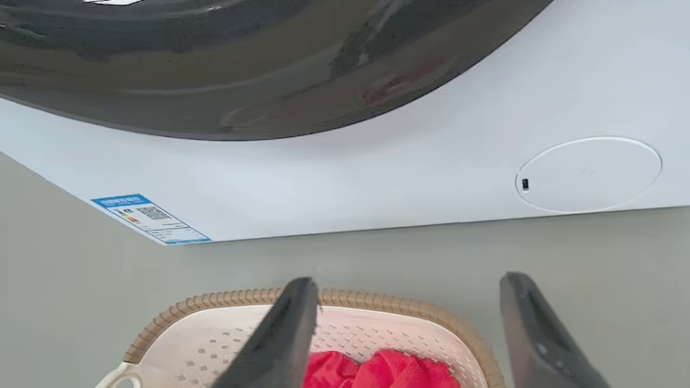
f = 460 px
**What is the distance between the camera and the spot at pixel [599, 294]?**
0.368 metres

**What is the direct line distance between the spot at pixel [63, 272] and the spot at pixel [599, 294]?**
0.691 metres

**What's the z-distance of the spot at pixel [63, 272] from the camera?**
0.678 metres

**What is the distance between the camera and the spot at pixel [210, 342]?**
0.412 metres

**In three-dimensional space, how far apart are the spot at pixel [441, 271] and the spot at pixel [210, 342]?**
0.222 metres

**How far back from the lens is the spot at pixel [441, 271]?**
0.440 metres

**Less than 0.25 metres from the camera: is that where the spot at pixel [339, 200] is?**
no

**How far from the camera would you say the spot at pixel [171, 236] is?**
0.550 metres

